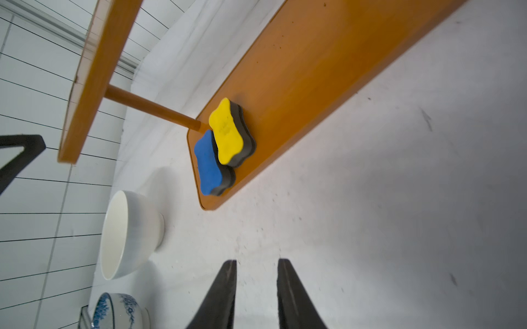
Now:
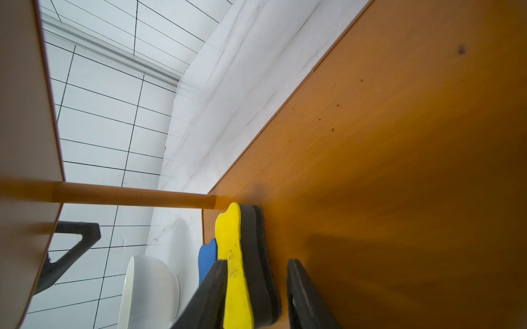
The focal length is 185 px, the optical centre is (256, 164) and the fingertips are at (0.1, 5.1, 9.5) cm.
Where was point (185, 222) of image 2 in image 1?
[163, 168]
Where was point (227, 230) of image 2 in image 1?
[220, 114]
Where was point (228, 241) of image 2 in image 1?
[222, 119]
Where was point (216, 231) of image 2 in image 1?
[210, 122]
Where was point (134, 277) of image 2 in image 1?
[127, 202]
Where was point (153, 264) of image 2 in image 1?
[141, 198]
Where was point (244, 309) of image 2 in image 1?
[237, 141]
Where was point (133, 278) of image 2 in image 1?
[126, 202]
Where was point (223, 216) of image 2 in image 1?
[216, 110]
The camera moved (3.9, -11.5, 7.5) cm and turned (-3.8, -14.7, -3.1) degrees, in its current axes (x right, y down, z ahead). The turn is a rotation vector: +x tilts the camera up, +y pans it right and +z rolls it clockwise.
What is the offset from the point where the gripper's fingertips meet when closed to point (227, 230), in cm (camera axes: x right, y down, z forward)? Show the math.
Same point in image 1: (220, 114)
Lens distortion: small
Corrected for the turn = (220, 114) rotated by (3.8, 14.7, 3.1) degrees = (271, 101)
Disparity in y = 101 - 230 = -129 px
Pixels from centre = 101 - 164 = -63 px
Depth = (focal length * move down - pixels from centre * move ahead) / disparity = (185 * (-11.5) - (-63) * 7.5) / (-129) = (-2127.5 - (-472.5)) / (-129) = -1655 / (-129) = 12.8 cm
Right of the camera ≈ -2.0 cm
Down from the camera ≈ 4.3 cm
Offset = (right, down, depth) - fingertips = (-2.0, 4.3, 12.8) - (0.1, 5.1, 9.5) = (-2.1, -0.8, 3.3) cm
Is that point where the fingertips would close? no
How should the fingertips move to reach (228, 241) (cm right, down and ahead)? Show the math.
Same point in image 1: (222, 119)
Lens distortion: small
Corrected for the turn = (222, 119) rotated by (3.8, 14.7, 3.1) degrees = (273, 106)
Disparity in y = 106 - 241 = -135 px
Pixels from centre = 106 - 164 = -58 px
Depth = (focal length * move down - pixels from centre * move ahead) / disparity = (185 * (-11.5) - (-58) * 7.5) / (-135) = (-2127.5 - (-435)) / (-135) = -1692.5 / (-135) = 12.5 cm
Right of the camera ≈ -1.9 cm
Down from the camera ≈ 4.9 cm
Offset = (right, down, depth) - fingertips = (-1.9, 4.9, 12.5) - (0.1, 5.1, 9.5) = (-2.0, -0.2, 3.0) cm
Is that point where the fingertips would close? no
